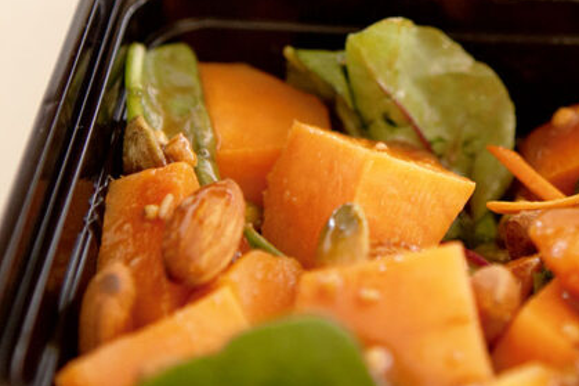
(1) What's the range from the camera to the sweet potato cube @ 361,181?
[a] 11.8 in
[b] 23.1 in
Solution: [a]
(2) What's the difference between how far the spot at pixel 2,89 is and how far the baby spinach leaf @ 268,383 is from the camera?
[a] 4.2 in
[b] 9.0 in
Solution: [a]
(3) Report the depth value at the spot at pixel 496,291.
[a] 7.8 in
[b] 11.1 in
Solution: [b]
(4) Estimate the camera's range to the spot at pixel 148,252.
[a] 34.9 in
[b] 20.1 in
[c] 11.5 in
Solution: [c]
